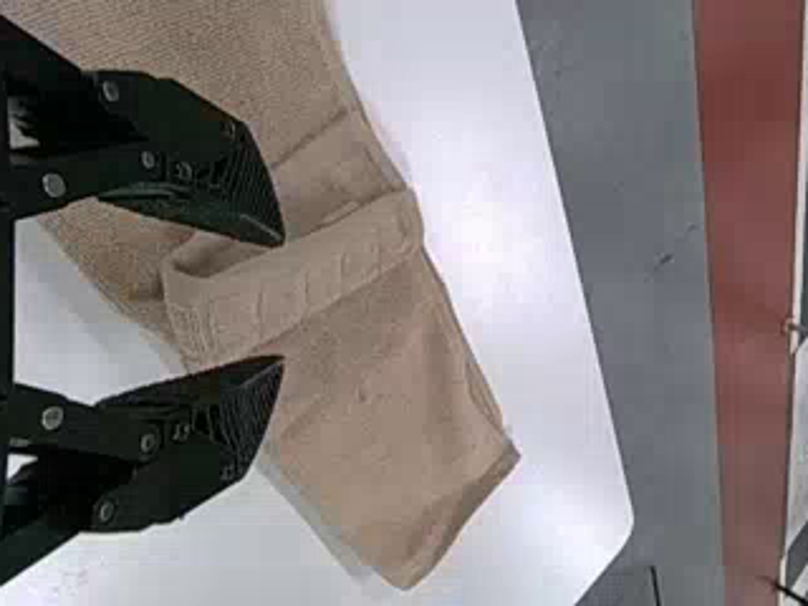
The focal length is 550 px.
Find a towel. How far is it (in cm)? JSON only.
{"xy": [387, 443], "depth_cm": 42.1}
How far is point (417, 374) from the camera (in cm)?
41.8
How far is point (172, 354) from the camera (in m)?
0.31
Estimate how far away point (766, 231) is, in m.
2.58
